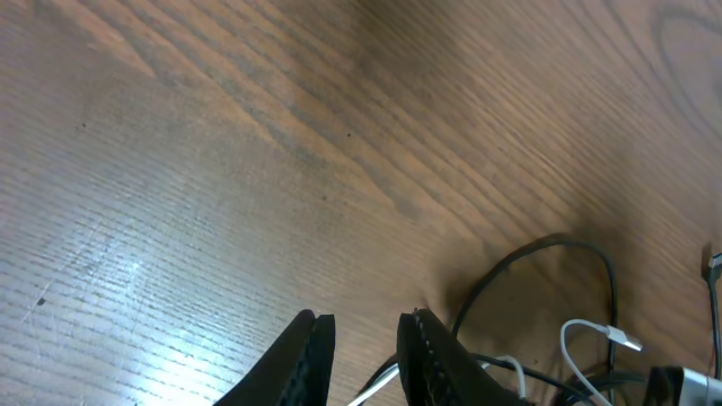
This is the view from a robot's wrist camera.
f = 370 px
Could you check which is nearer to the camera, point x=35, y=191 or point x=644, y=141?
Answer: point x=35, y=191
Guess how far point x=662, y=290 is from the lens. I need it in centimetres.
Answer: 34.6
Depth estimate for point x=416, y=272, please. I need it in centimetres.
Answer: 26.1
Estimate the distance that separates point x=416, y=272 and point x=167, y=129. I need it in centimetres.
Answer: 18.2
